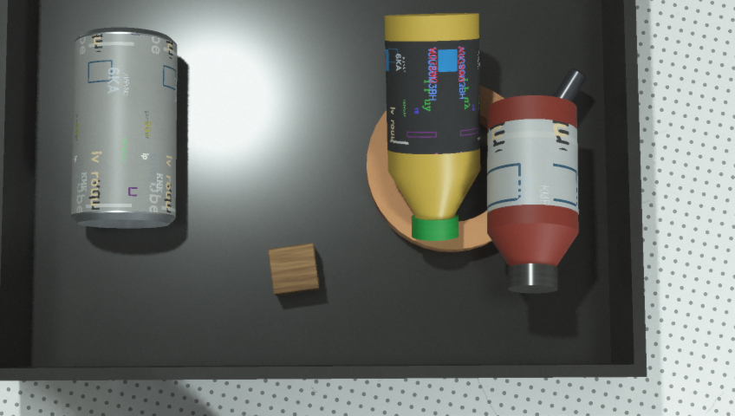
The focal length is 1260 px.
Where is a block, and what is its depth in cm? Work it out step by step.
Pixel: (294, 269)
Edges: (270, 272), (317, 266)
Apparent span = √((317 - 270)² + (272 - 266)²) = 47 px
Physical span ≈ 3.0 cm
Distance = focal length · physical span / apparent span = 1260 · 3.0 / 47 = 80.4 cm
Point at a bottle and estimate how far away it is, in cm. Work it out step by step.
Pixel: (532, 187)
Edges: (532, 95), (532, 292)
Apparent span = 292 - 95 = 197 px
Physical span ≈ 11.9 cm
Distance = focal length · physical span / apparent span = 1260 · 11.9 / 197 = 76.1 cm
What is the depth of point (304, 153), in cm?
85.1
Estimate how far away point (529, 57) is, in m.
0.859
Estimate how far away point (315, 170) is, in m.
0.850
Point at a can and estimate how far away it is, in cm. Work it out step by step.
Pixel: (124, 128)
Edges: (123, 227), (125, 28)
Apparent span = √((125 - 123)² + (227 - 28)²) = 199 px
Physical span ≈ 12.6 cm
Distance = focal length · physical span / apparent span = 1260 · 12.6 / 199 = 79.8 cm
